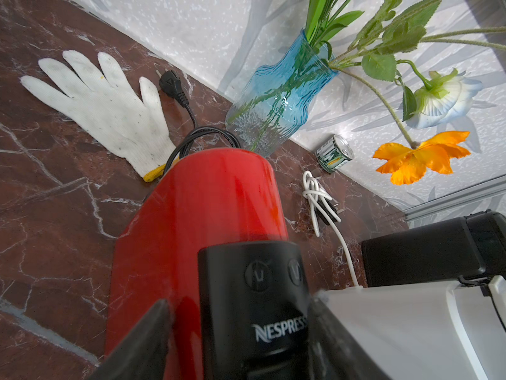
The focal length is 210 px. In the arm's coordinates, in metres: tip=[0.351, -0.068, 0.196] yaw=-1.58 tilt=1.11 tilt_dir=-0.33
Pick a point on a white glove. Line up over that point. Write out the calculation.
White glove: pixel (124, 123)
Spot straight below the gripper: (145, 320)
Error right in the picture ≈ -0.081 m
Error up in the picture ≈ 0.227 m
Picture right, in the arm's axes = (cos(yaw), sin(yaw)) = (cos(-1.58), sin(-1.58)) = (-0.009, -1.000)
Picture up, in the arm's axes = (-sin(yaw), cos(yaw)) = (1.000, -0.009)
Move = error right · picture right + error up · picture up = -0.081 · (-0.009, -1.000) + 0.227 · (1.000, -0.009) = (0.228, 0.079) m
Target = tip + move = (0.351, -0.068) + (0.228, 0.079) = (0.579, 0.011) m
Length of the move = √(0.228² + 0.079²) = 0.241 m
Lined up to begin with (within 0.02 m)? 0.241 ≥ 0.02, so no
